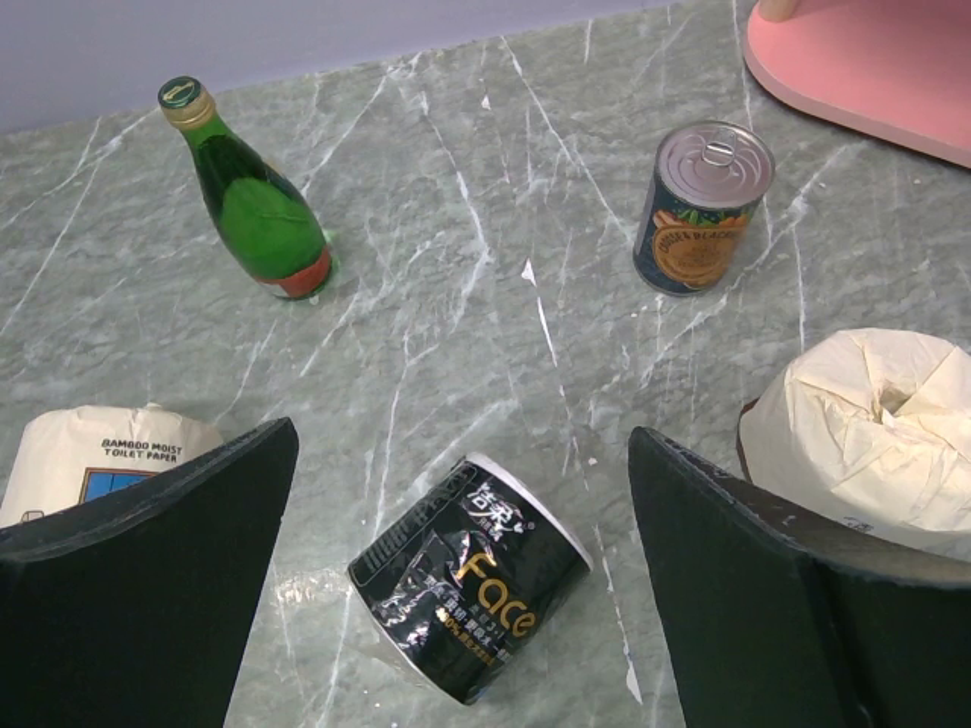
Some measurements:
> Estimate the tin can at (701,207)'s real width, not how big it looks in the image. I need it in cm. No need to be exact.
Around 7 centimeters
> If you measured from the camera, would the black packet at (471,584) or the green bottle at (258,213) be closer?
The black packet
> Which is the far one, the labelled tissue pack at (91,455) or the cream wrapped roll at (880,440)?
The labelled tissue pack
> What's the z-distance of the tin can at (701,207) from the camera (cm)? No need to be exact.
Around 37 centimeters
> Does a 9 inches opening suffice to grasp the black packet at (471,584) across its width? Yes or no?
Yes
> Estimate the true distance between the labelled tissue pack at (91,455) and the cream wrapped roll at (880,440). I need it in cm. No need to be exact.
Around 41 centimeters
